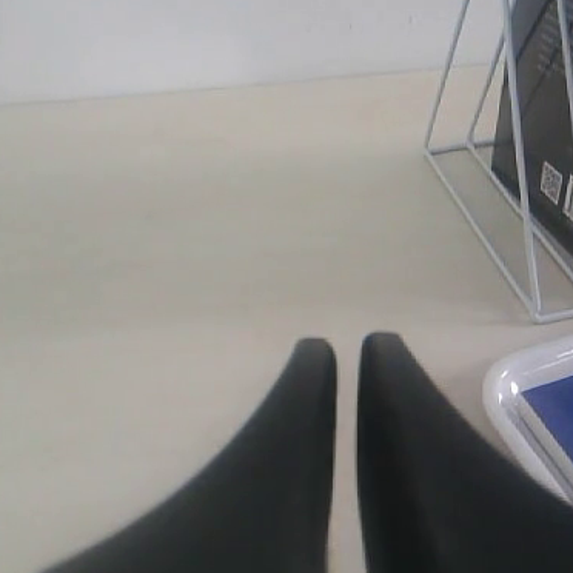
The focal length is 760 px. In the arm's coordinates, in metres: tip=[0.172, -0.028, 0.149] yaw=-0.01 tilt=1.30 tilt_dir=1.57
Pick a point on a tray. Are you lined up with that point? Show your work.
Tray: at (512, 390)
Spot straight below the gripper: below the image
Gap right in the image ≈ 0.071 m
Gap up in the image ≈ 0.169 m
Image right, in the arm's axes = (cos(yaw), sin(yaw)) = (cos(-0.01), sin(-0.01)) = (1.000, -0.010)
Image up, in the arm's axes = (-sin(yaw), cos(yaw)) = (0.010, 1.000)
Move = gap right * image right + gap up * image up = 0.071 * (1.000, -0.010) + 0.169 * (0.010, 1.000) = (0.073, 0.168) m
Target = tip + move = (0.172, -0.028) + (0.073, 0.168) = (0.245, 0.140) m
Distance to move = sqrt(0.073^2 + 0.168^2) = 0.183 m
Lined up (within 0.02 m)? 0.183 >= 0.02, so no
